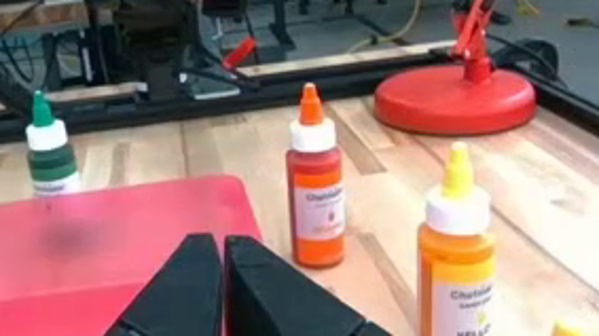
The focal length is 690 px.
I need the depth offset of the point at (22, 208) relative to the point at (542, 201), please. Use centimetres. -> -12.0 cm.
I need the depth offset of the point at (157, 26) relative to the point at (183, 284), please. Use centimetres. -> 61.0 cm.
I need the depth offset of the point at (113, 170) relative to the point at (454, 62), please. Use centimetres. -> -20.3 cm.
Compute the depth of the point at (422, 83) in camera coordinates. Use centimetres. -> 73.9 cm.
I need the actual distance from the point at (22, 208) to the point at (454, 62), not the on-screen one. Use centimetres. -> 56.6 cm.
